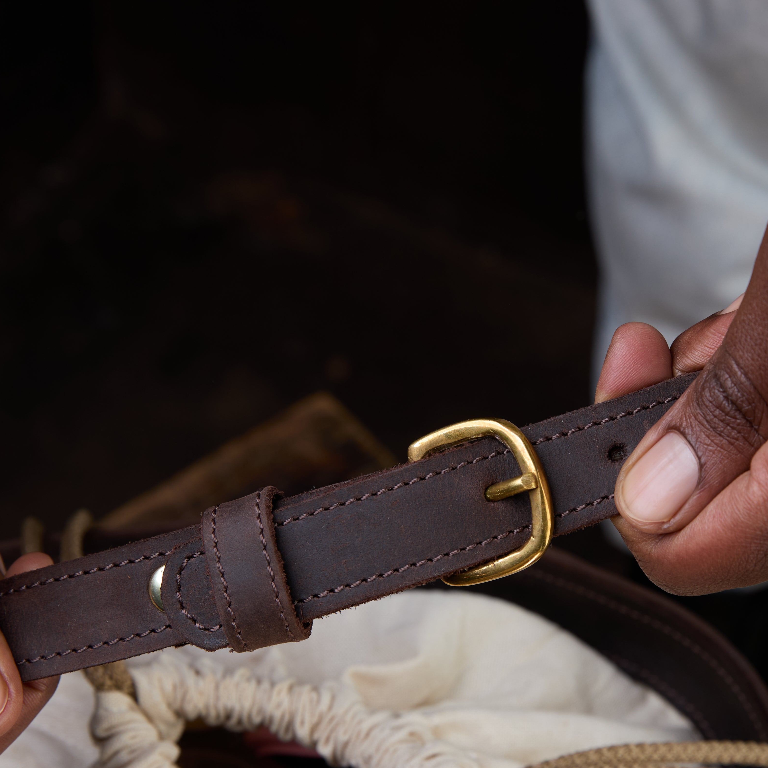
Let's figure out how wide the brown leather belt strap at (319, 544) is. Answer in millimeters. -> Probably around 23 millimeters.
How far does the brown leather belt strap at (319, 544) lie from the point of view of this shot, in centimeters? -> Its depth is about 25.1 centimeters.
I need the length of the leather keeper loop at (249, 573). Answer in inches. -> It measures roughly 1.1 inches.
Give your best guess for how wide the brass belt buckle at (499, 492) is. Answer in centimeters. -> Around 2.7 centimeters, I'd say.
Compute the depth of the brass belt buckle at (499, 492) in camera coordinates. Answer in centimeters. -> It's roughly 25.0 centimeters from the lens.
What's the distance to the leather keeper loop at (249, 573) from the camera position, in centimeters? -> 24.9 centimeters or so.
